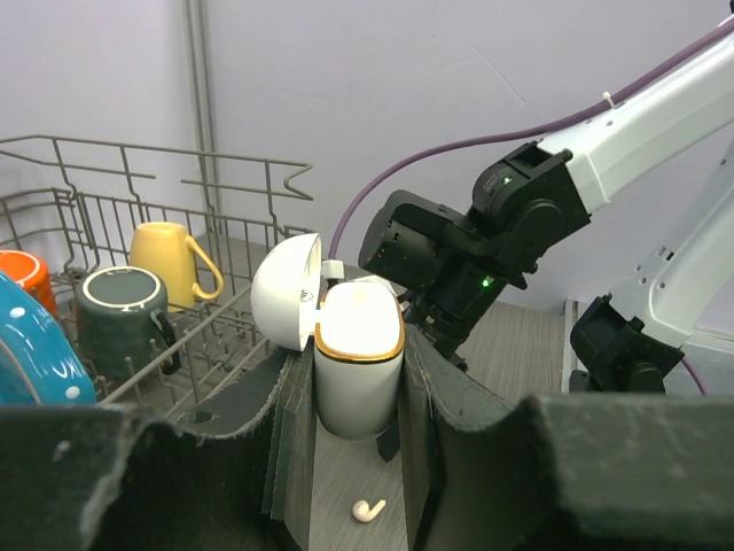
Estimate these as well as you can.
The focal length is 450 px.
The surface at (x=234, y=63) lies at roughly 81.5 centimetres from the camera.
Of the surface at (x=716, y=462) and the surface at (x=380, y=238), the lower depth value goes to the surface at (x=716, y=462).
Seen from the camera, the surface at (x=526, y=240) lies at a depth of 33.1 centimetres.
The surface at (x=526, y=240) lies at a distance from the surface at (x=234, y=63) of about 70.4 centimetres.
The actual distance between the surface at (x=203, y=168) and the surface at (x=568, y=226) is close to 52.4 centimetres.
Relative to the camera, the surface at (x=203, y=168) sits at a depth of 66.1 centimetres.
